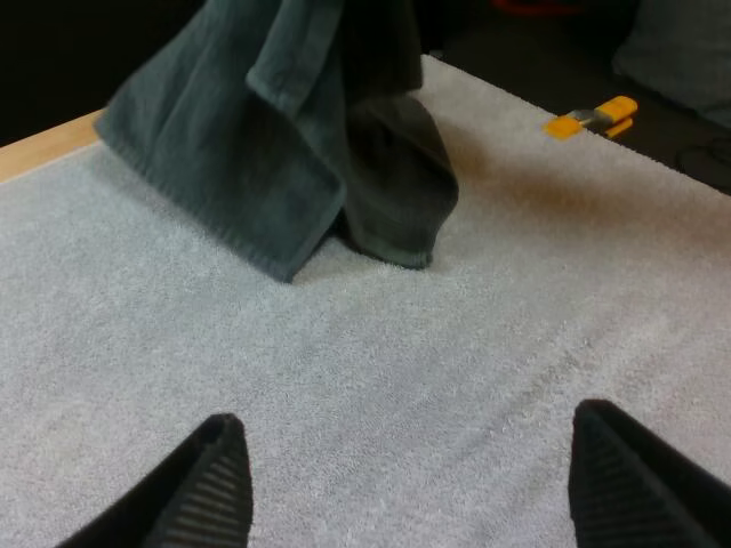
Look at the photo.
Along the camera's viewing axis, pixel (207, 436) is 0.096 meters out.
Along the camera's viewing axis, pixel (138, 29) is 0.736 meters out.
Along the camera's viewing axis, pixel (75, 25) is 0.707 meters out.
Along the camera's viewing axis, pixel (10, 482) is 0.392 meters out.
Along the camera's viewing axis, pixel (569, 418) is 0.448 meters out.
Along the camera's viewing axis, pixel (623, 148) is 0.678 meters out.
